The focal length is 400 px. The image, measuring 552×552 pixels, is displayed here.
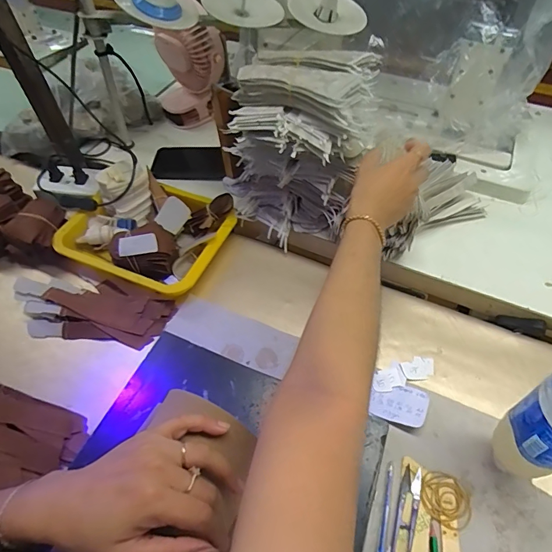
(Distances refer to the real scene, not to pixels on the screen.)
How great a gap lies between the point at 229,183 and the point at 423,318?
385 millimetres

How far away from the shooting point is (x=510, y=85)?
2.154ft

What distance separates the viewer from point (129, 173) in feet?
2.190

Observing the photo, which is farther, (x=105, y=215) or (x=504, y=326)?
(x=105, y=215)

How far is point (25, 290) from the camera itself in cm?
58.3

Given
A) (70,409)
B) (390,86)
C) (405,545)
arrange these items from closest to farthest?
(405,545) < (70,409) < (390,86)

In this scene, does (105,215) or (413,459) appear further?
(105,215)

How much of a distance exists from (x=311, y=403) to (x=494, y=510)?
310 millimetres

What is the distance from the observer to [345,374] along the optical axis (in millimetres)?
289

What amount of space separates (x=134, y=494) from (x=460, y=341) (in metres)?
0.462

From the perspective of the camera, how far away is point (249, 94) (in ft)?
1.772

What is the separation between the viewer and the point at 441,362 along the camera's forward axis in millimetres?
540

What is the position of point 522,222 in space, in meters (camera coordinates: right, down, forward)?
(0.399, -0.086, 0.647)

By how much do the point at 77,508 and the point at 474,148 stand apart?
769 millimetres

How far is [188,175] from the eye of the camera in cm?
71.6

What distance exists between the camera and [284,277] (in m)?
0.636

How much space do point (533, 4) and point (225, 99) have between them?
1.611 feet

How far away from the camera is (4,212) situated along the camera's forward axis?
2.118 ft

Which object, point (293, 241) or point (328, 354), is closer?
point (328, 354)

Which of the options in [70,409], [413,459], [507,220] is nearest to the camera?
[413,459]

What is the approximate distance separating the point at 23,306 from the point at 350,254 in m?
0.501

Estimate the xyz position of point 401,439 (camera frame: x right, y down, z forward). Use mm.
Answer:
(150, 196, 477)

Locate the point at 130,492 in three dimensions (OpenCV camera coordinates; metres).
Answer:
(-0.096, 0.144, 0.265)
